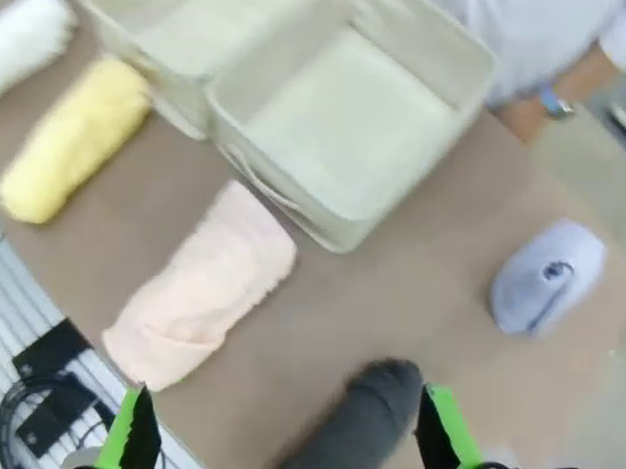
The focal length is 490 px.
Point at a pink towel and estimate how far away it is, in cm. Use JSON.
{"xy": [175, 323], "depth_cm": 47.9}
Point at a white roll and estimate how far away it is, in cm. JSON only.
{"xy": [27, 36], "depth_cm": 56.6}
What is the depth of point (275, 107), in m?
0.615
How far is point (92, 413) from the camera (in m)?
0.659
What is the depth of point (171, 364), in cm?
49.2
